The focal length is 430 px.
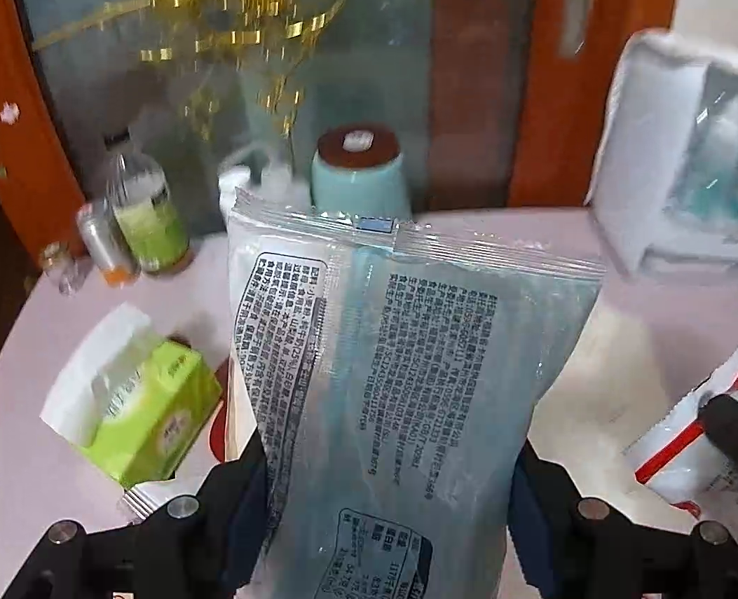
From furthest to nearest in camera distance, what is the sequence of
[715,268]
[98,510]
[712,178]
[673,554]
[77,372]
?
[715,268]
[712,178]
[98,510]
[77,372]
[673,554]

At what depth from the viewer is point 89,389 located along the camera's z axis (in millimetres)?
279

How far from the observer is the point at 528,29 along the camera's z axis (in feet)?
1.364

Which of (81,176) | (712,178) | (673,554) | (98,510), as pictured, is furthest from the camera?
(81,176)

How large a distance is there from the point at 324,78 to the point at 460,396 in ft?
1.537

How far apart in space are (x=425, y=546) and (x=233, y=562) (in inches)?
1.68

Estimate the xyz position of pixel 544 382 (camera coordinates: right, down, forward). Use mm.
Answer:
(38, 18, 87)

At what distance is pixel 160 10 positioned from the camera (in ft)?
1.190

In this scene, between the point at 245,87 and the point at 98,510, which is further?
the point at 245,87

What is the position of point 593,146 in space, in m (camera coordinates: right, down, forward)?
(0.308, -0.215, 0.513)

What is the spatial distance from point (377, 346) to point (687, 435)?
0.139 m

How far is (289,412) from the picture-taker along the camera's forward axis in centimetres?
9.3

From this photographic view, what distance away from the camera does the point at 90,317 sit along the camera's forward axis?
47.4cm

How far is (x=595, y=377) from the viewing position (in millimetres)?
378

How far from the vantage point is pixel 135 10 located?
0.356 m

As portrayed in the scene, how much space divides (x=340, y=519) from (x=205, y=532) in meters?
0.031

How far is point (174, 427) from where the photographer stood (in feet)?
1.070

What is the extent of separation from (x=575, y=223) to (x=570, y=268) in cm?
52.5

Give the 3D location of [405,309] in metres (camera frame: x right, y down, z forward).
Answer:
(0.008, 0.002, 0.092)

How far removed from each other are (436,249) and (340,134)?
0.392 meters

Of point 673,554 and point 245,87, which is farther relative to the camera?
point 245,87

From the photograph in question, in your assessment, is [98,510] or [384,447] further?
[98,510]

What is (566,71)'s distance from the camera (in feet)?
1.443
